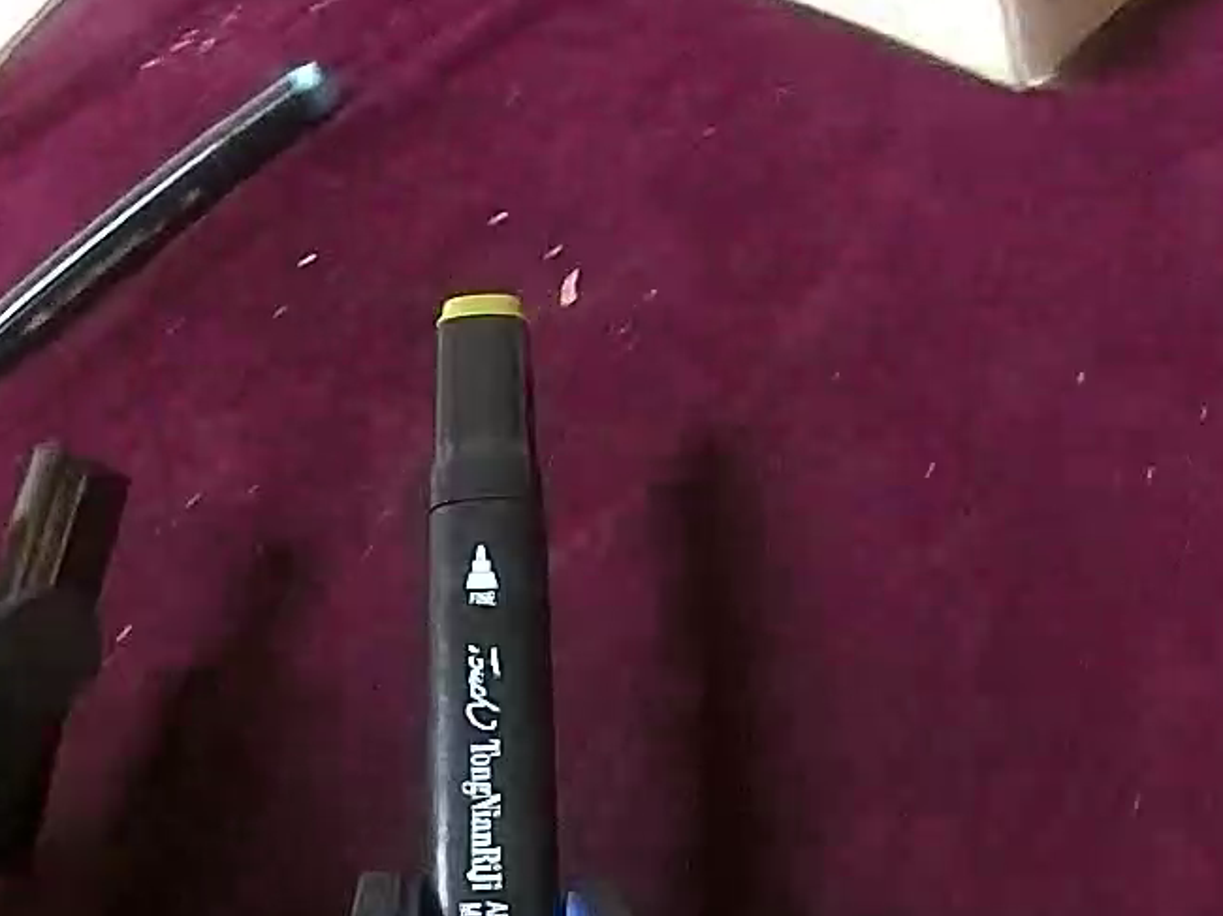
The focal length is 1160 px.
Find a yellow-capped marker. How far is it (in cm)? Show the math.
Pixel: (492, 743)
Endpoints: (426, 887), (561, 887)
Size in pixels = 561 - 426 = 135 px
True size ≈ 1.4 cm
Depth = focal length × true size / size in pixels = 1160 × 1.4 / 135 = 12.0 cm
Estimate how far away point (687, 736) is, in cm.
16.5
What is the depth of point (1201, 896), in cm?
11.9
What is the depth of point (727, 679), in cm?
16.5
